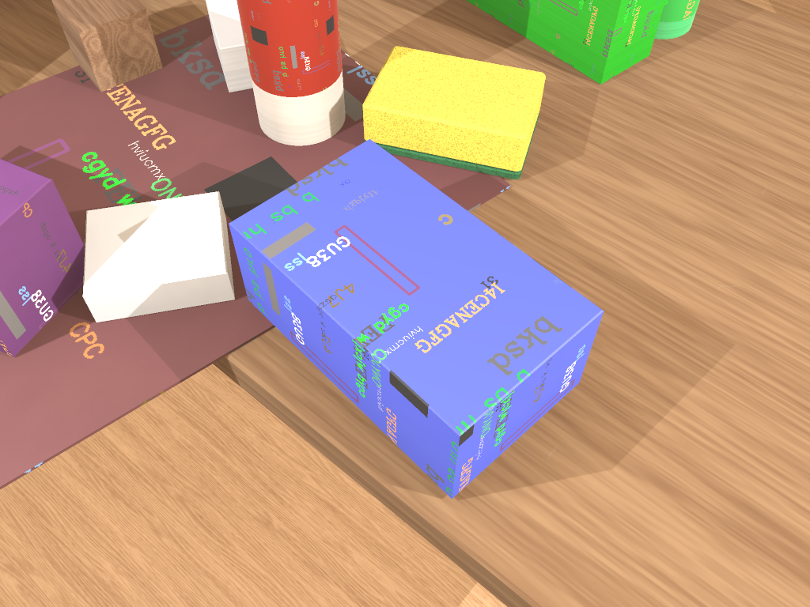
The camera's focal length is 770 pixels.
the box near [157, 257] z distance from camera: 0.428 m
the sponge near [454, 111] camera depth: 0.487 m
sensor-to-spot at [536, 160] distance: 0.517 m
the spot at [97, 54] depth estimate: 0.536 m
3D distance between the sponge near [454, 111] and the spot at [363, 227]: 0.139 m
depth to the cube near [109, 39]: 0.534 m
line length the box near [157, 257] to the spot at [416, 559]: 0.766 m
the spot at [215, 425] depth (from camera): 1.200 m
